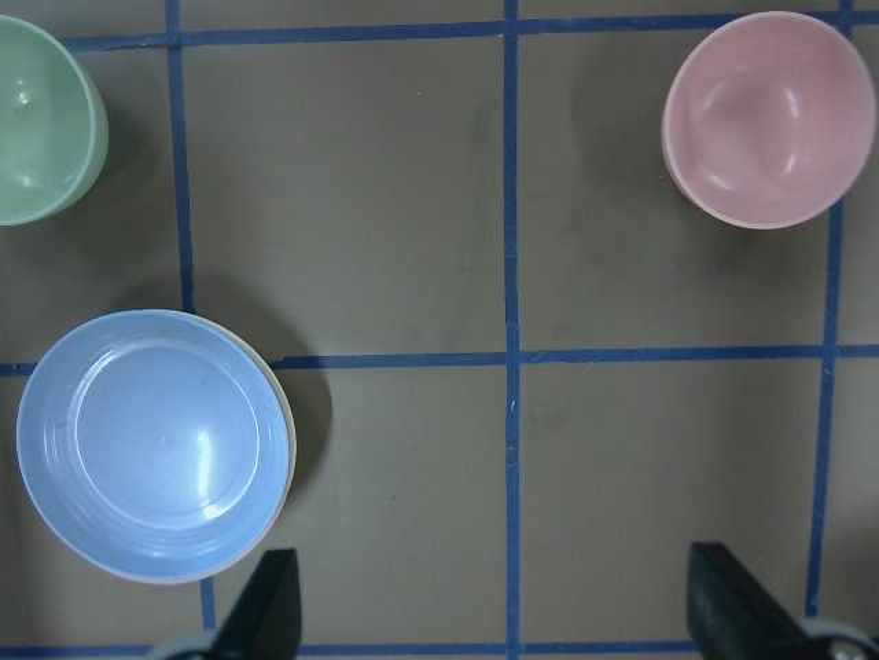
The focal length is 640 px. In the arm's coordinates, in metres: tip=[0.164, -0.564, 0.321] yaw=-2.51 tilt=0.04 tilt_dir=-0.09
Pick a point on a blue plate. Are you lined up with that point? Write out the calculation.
Blue plate: pixel (157, 436)
Going straight down, the gripper lands at: (474, 378)
Gap right in the picture ≈ -0.247 m
Gap up in the picture ≈ -0.041 m
Picture right, in the arm's axes = (cos(yaw), sin(yaw)) = (cos(-2.51), sin(-2.51)) = (-0.807, -0.590)
Picture up, in the arm's axes = (-sin(yaw), cos(yaw)) = (0.590, -0.807)
Move = gap right · picture right + gap up · picture up = -0.247 · (-0.807, -0.590) + (-0.041) · (0.590, -0.807) = (0.175, 0.179) m
Target = tip + move = (0.164, -0.564) + (0.175, 0.179) = (0.339, -0.385) m
Distance to move = √(0.175² + 0.179²) = 0.250 m
Lined up (within 0.02 m)? 0.250 ≥ 0.02, so no
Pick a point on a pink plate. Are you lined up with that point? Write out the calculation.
Pink plate: pixel (771, 116)
Going straight down, the gripper lands at: (474, 378)
Gap right in the picture ≈ 0.215 m
Gap up in the picture ≈ 0.189 m
Picture right, in the arm's axes = (cos(yaw), sin(yaw)) = (cos(-2.51), sin(-2.51)) = (-0.807, -0.590)
Picture up, in the arm's axes = (-sin(yaw), cos(yaw)) = (0.590, -0.807)
Move = gap right · picture right + gap up · picture up = 0.215 · (-0.807, -0.590) + 0.189 · (0.590, -0.807) = (-0.062, -0.279) m
Target = tip + move = (0.164, -0.564) + (-0.062, -0.279) = (0.102, -0.843) m
Distance to move = √((-0.062)² + (-0.279)²) = 0.286 m
Lined up (within 0.02 m)? 0.286 ≥ 0.02, so no
